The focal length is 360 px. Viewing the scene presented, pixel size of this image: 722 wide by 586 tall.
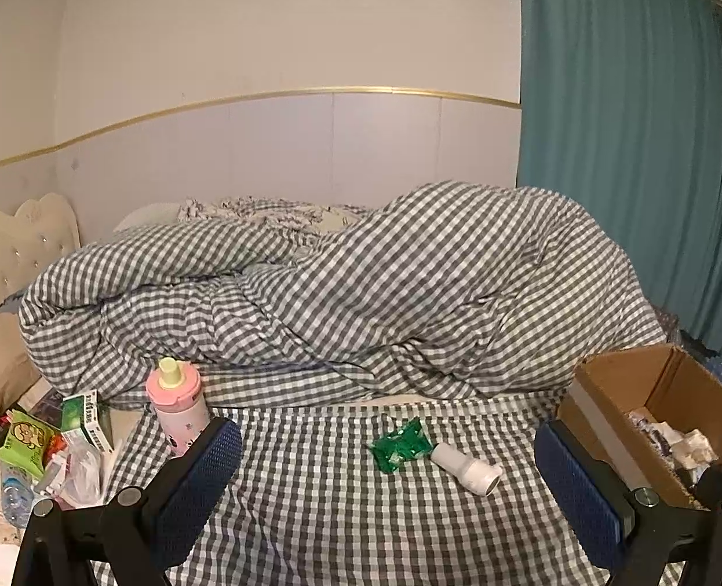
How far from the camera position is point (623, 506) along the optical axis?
53 millimetres

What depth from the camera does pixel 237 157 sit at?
1.21 metres

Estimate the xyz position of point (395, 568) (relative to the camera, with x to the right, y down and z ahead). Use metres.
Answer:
(0.032, 0.299, 0.304)

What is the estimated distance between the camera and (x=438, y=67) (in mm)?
1099

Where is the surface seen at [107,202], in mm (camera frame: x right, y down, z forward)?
(-1101, -411, 1229)

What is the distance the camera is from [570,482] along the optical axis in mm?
73

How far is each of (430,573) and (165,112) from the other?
5.092 ft

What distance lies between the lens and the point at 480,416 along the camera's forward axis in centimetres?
52.2

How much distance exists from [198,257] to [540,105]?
1.38 meters

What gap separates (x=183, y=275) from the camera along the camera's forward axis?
0.56 metres

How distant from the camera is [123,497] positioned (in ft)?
0.20

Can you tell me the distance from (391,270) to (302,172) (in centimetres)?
89.0

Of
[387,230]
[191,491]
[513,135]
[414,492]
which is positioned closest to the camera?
[191,491]

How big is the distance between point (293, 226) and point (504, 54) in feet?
3.55

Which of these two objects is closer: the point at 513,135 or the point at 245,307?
the point at 245,307

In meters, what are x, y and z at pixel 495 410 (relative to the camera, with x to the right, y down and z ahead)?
(0.217, 0.190, 0.530)

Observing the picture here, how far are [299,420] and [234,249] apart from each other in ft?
1.04

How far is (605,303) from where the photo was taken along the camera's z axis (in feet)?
1.78

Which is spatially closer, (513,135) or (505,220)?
(505,220)

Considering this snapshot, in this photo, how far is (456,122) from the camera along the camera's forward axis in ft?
3.90

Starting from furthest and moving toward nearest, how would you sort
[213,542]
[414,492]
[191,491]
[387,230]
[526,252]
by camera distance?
[526,252], [387,230], [414,492], [213,542], [191,491]

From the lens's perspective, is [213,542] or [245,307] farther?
[245,307]

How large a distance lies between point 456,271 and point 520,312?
0.418 ft
